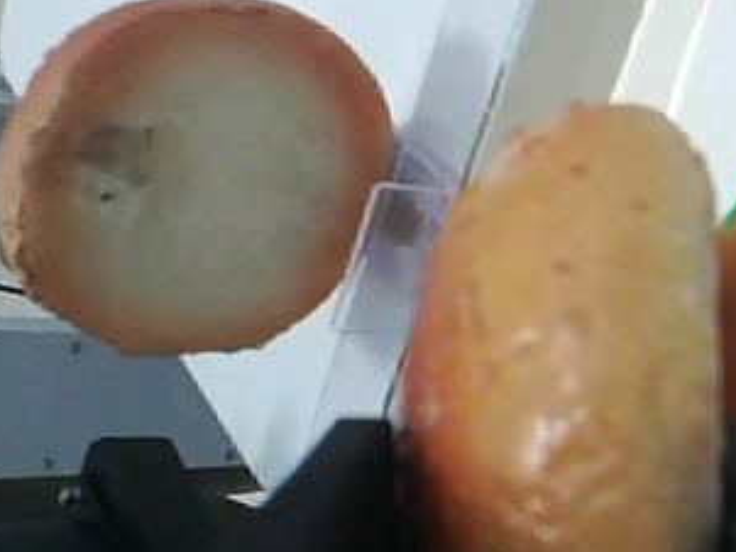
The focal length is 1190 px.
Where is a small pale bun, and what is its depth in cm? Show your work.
Position in the image: (196, 147)
Edge pixels: (105, 339), (274, 2)
Apparent size = √((274 - 105)² + (339 - 2)²) = 377 px
Physical size ≈ 9.3 cm
Depth = focal length × physical size / apparent size = 1190 × 9.3 / 377 = 29.4 cm
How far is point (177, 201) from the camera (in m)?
0.29
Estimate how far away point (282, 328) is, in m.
0.33
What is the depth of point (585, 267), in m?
0.10
